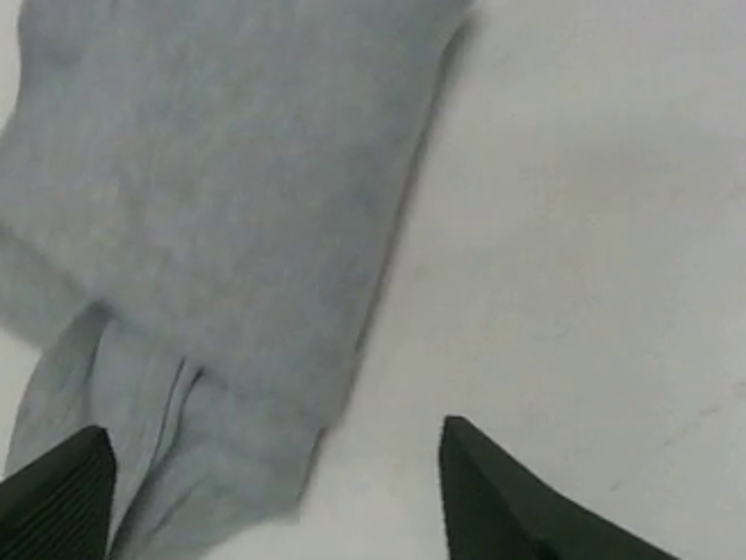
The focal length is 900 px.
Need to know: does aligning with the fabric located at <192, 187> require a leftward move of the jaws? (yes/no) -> yes
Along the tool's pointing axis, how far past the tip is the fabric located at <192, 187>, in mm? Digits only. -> 150
